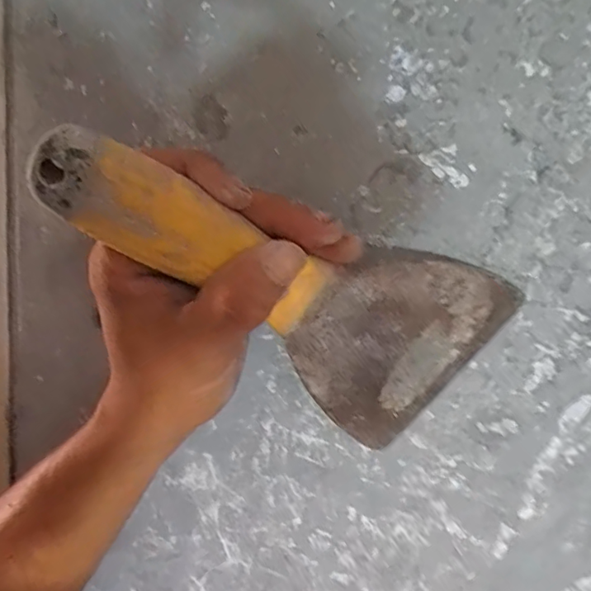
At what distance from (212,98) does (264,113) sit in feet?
0.08

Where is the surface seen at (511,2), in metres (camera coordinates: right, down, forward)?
(0.078, -0.107, 0.195)

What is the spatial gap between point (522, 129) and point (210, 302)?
0.13 m

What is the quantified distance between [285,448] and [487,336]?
0.364 feet

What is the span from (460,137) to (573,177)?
0.04 meters

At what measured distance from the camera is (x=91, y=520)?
9.34 inches

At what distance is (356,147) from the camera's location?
0.734ft

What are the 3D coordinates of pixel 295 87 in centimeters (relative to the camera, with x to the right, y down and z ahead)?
(0.0, -8.8, 22.7)

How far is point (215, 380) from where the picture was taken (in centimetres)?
20.0

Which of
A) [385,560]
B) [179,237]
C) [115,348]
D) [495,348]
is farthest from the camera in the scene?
[385,560]

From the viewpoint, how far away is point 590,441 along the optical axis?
22.0 centimetres

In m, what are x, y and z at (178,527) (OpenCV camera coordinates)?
(-0.064, 0.128, 0.296)

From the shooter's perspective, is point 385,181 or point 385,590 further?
point 385,590

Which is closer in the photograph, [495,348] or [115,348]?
[115,348]

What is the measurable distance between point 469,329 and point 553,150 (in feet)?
0.25

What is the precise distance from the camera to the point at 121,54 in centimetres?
24.5

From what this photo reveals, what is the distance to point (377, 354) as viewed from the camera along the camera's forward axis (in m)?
0.22

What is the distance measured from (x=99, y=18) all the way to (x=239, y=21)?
0.216 feet

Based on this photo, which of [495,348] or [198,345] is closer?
[198,345]

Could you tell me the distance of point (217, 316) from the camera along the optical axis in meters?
0.18

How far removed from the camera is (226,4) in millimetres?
230

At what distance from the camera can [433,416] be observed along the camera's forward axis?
0.774ft

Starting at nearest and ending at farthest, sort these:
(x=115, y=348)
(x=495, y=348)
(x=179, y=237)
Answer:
1. (x=179, y=237)
2. (x=115, y=348)
3. (x=495, y=348)
